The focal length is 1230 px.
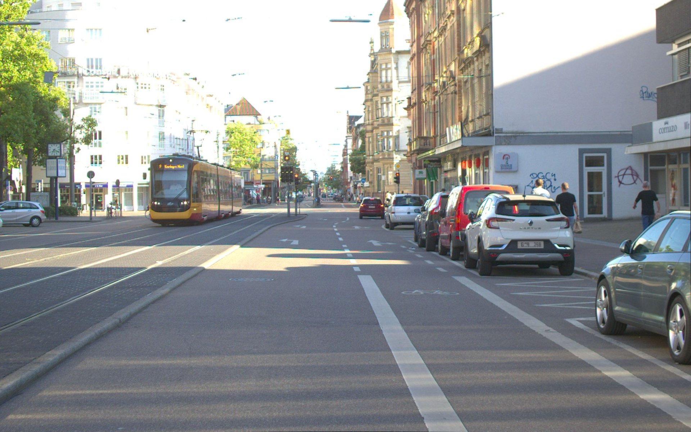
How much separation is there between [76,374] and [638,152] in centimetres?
4077

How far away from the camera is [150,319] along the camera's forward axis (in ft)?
49.5

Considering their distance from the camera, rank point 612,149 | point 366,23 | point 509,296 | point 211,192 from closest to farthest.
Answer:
point 509,296
point 366,23
point 612,149
point 211,192

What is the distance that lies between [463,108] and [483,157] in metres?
9.46

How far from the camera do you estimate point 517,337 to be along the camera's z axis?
13.9 meters

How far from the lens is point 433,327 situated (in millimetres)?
14753

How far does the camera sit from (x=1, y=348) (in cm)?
1162

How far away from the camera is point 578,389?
994 cm

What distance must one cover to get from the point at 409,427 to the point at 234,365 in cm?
319

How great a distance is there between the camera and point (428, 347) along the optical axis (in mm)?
12767

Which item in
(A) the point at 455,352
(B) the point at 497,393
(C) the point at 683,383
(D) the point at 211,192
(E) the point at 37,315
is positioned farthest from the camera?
(D) the point at 211,192

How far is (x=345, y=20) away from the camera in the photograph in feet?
164

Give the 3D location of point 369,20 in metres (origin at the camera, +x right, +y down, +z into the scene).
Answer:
(1.05, -7.71, 50.09)

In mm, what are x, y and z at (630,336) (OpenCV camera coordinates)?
(3162, 1360, 13574)

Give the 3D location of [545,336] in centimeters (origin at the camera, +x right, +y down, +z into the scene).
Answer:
(227, 140, 1389)

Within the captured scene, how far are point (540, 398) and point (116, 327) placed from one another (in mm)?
5649

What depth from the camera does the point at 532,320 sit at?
15712 millimetres

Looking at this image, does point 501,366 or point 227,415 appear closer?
point 227,415

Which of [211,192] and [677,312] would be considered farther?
[211,192]

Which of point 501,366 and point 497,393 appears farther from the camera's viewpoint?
point 501,366

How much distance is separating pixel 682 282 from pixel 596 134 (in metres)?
43.9

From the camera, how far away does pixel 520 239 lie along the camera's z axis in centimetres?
2297

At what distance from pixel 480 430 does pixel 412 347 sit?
14.5 ft
